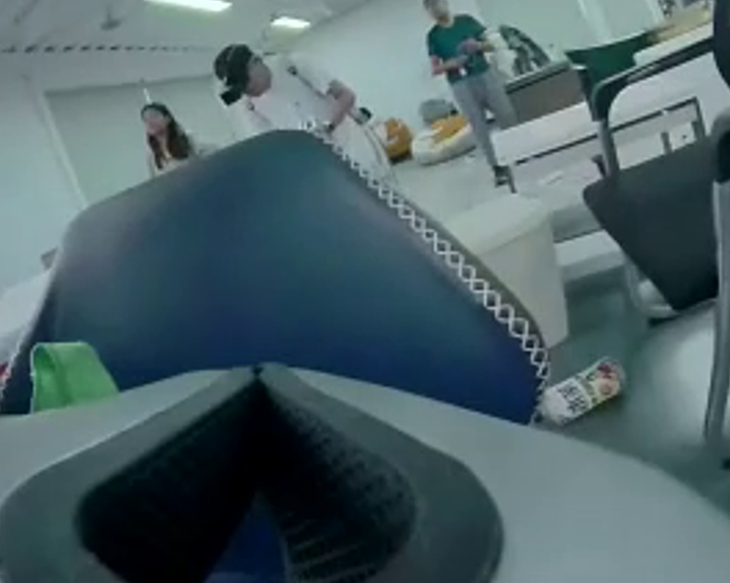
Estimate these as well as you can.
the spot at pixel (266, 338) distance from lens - 11.3 inches
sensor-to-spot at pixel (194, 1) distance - 109.7 inches
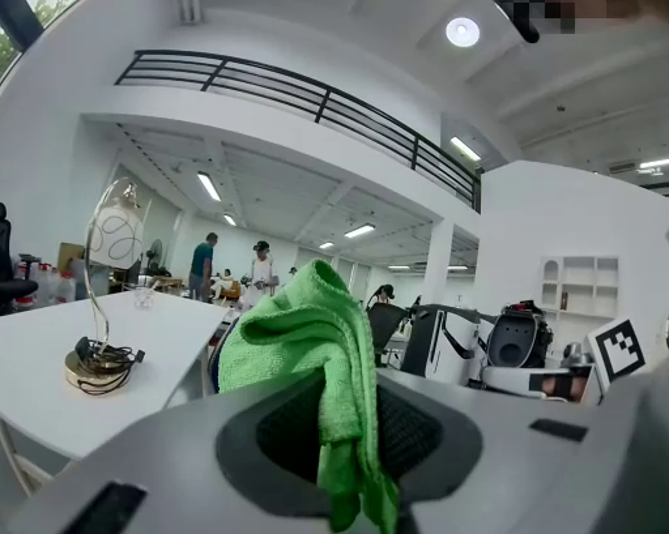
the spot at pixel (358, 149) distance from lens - 88.6 inches
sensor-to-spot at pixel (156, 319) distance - 24.6 inches
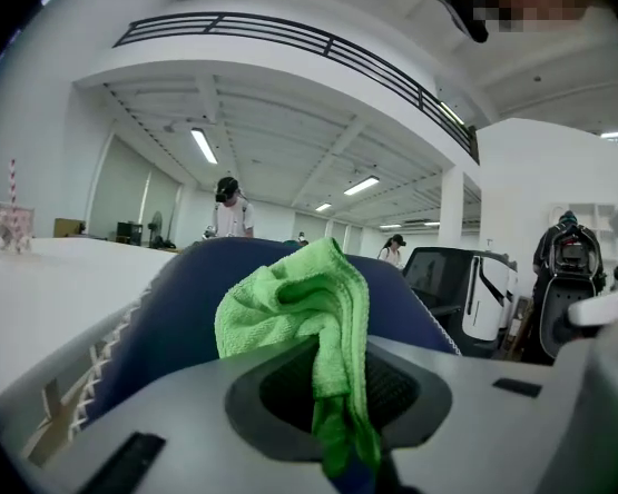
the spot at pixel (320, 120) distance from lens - 82.5 inches
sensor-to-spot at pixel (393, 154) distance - 96.3 inches
